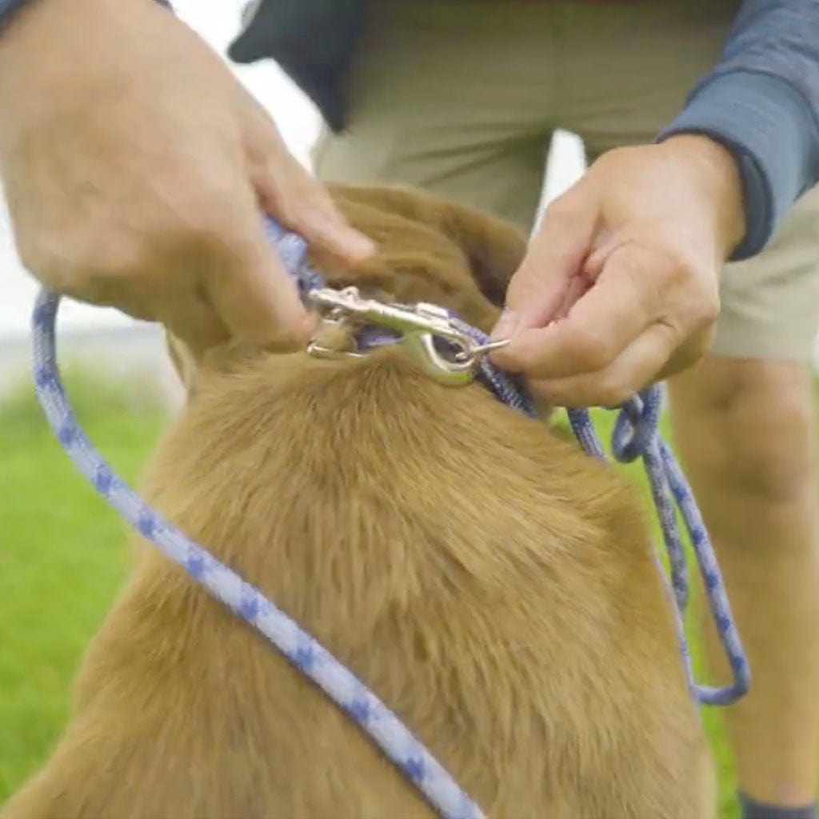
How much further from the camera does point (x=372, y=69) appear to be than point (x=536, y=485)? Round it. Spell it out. Thirteen inches.
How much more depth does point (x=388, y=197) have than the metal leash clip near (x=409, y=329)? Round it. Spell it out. Six inches.
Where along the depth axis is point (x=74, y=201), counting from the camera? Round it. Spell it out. Thirty-two inches.
